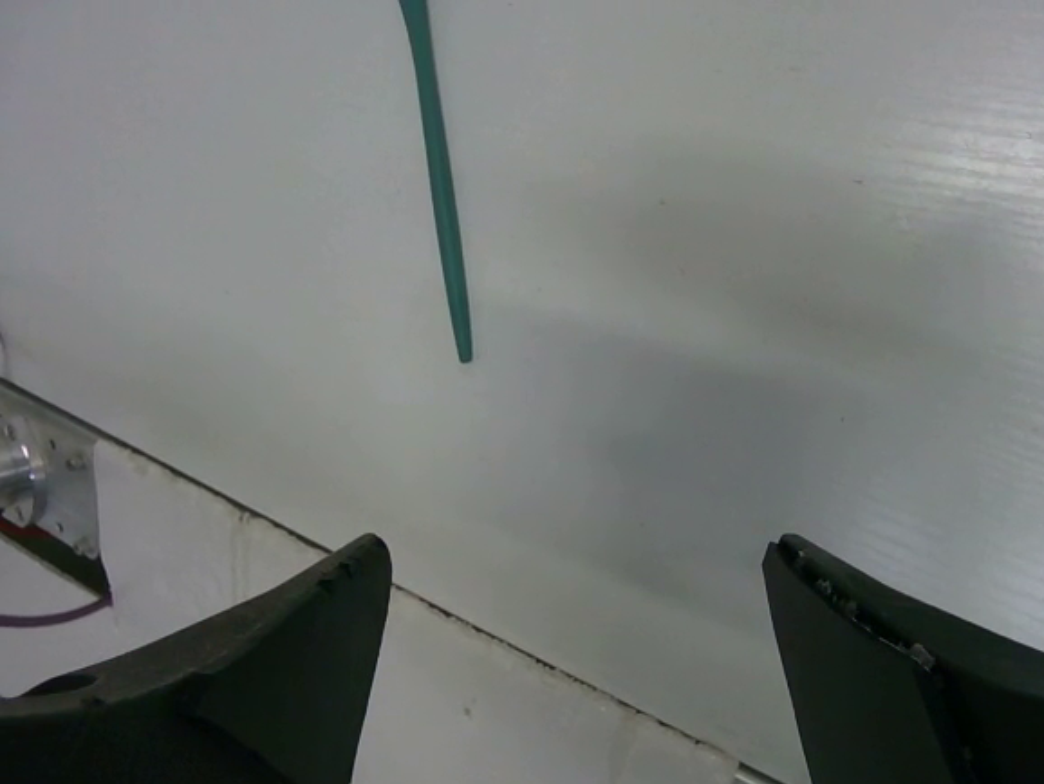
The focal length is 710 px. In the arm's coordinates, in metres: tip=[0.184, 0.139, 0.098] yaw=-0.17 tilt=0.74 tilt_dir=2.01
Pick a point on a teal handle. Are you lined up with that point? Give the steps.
Teal handle: at (436, 152)
Spot straight below the gripper: (733, 431)
Error right in the picture ≈ -0.116 m
Error up in the picture ≈ 0.098 m
Picture right, in the arm's axes = (cos(yaw), sin(yaw)) = (cos(-0.17), sin(-0.17)) = (0.986, -0.169)
Picture up, in the arm's axes = (-sin(yaw), cos(yaw)) = (0.169, 0.986)
Move = error right × picture right + error up × picture up = -0.116 × (0.986, -0.169) + 0.098 × (0.169, 0.986) = (-0.098, 0.116) m
Goal = tip + move = (0.184, 0.139) + (-0.098, 0.116) = (0.086, 0.255) m
Length of the move = √((-0.098)² + 0.116²) = 0.152 m
Lined up (within 0.02 m)? 0.152 ≥ 0.02, so no
